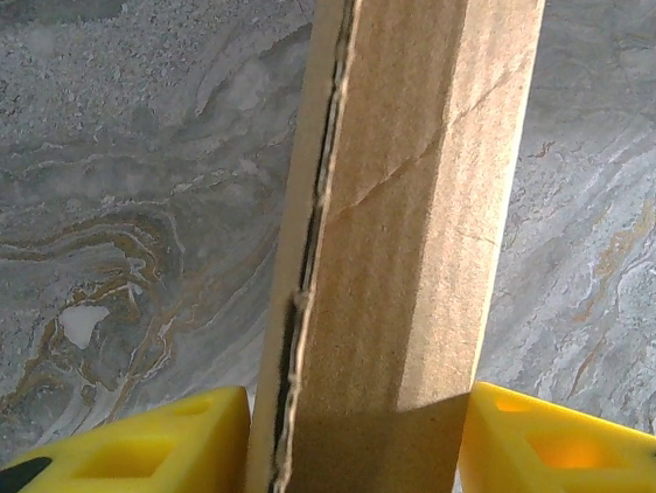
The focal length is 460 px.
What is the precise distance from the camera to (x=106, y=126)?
20.9 centimetres

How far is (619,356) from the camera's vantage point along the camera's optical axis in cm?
24.0

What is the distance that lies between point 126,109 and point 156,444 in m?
0.179

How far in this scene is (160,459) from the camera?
0.071 m

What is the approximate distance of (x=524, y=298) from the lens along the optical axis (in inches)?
9.17

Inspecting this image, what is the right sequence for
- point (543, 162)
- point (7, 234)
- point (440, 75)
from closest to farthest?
point (440, 75) → point (7, 234) → point (543, 162)

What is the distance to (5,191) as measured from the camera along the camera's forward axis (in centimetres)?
20.6

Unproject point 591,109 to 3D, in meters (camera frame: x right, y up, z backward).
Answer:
(0.136, 0.071, -0.230)

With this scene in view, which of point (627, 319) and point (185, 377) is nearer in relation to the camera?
point (185, 377)

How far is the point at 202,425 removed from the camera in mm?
74

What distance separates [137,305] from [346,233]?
0.174m

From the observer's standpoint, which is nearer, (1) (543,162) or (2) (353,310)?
(2) (353,310)

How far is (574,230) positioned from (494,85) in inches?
7.48

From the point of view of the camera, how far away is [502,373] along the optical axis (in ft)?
0.768

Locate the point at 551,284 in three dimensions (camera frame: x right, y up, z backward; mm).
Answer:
(116, -20, -234)

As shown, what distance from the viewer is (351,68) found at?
67mm

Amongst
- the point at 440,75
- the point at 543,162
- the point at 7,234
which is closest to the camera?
the point at 440,75

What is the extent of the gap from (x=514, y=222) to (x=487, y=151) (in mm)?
170

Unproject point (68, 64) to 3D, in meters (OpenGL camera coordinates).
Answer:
(-0.117, 0.082, -0.206)

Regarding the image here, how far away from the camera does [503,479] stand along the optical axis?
2.52 inches

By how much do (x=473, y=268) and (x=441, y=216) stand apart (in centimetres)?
1.1

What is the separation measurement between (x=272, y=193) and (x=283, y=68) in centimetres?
5.9
